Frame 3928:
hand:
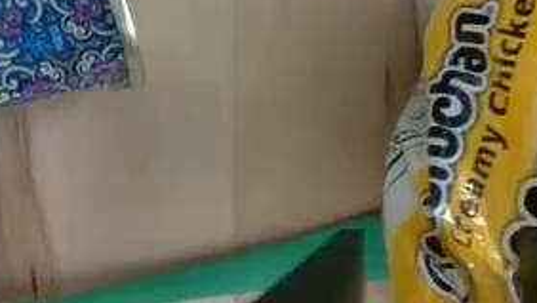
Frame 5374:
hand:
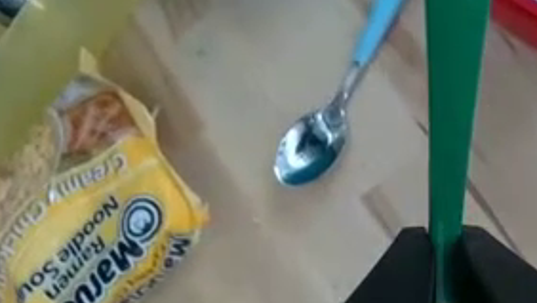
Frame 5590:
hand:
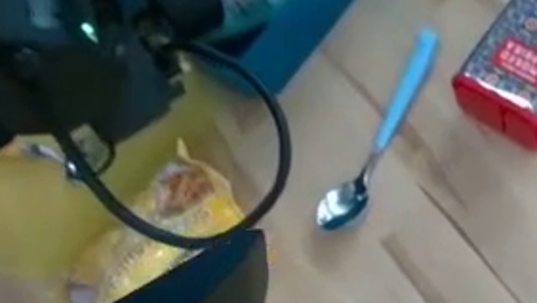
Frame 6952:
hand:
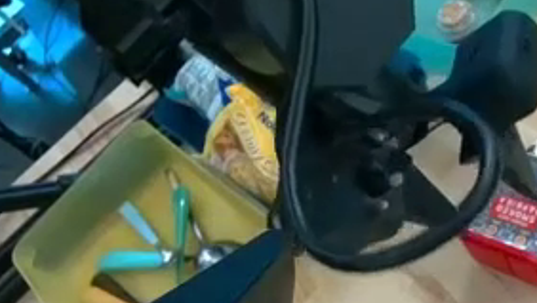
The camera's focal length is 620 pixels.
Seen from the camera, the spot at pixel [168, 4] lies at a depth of 26 cm.
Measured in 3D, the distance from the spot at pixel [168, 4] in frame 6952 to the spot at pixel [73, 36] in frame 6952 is 260 cm.
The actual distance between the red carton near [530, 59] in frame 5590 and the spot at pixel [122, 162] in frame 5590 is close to 28 cm.
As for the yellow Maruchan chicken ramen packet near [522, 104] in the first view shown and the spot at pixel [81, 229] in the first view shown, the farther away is the spot at pixel [81, 229] in the first view shown.
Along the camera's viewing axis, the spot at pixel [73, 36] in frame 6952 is 272 cm out.
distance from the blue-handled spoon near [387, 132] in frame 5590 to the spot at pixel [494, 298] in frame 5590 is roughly 13 cm
